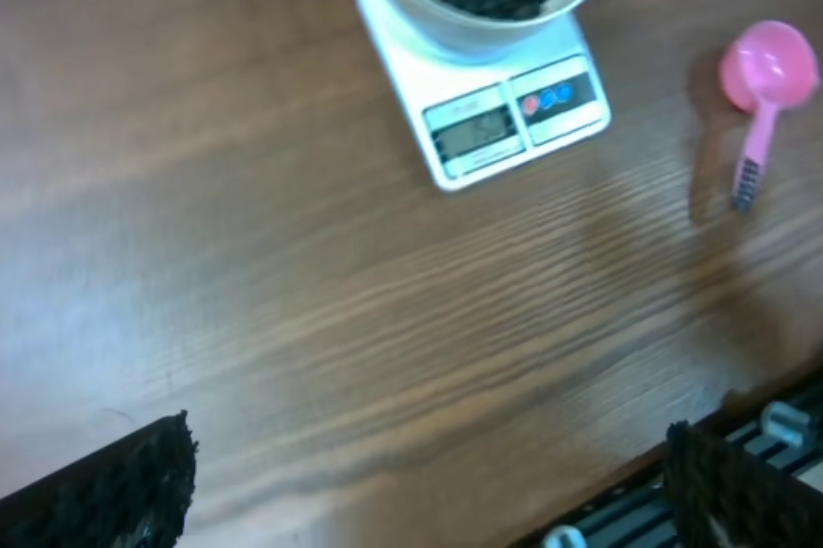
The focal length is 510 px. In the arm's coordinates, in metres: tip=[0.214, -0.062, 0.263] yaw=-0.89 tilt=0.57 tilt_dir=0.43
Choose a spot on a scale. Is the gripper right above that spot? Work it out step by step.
Scale: pixel (498, 111)
Going straight down, the gripper lands at: (378, 348)
Gap right in the image ≈ 0.084 m
Gap up in the image ≈ 0.177 m
Image right, in the arm's axes = (cos(yaw), sin(yaw)) = (cos(-0.89), sin(-0.89)) = (0.629, -0.777)
Image up, in the arm's axes = (-sin(yaw), cos(yaw)) = (0.777, 0.629)
Move = gap right * image right + gap up * image up = 0.084 * (0.629, -0.777) + 0.177 * (0.777, 0.629) = (0.190, 0.046) m
Goal = tip + move = (0.214, -0.062) + (0.190, 0.046) = (0.404, -0.016) m
Length of the move = sqrt(0.190^2 + 0.046^2) = 0.195 m
Lined up (within 0.02 m)? 0.195 >= 0.02, so no
